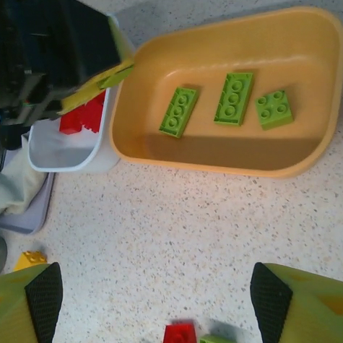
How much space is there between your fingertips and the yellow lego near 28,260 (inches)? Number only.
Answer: 16.1
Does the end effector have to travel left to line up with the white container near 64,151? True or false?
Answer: true
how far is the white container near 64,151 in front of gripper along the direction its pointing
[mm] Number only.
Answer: 390
